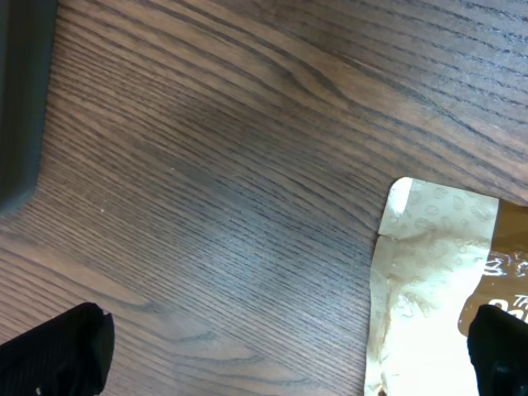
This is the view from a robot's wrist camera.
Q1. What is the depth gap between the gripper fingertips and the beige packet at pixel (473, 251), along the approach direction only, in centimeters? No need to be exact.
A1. 5 cm

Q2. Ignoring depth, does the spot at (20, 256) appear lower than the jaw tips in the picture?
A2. No

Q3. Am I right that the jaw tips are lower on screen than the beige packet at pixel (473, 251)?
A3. Yes

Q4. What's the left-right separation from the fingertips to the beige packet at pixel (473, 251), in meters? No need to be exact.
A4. Right: 0.08 m

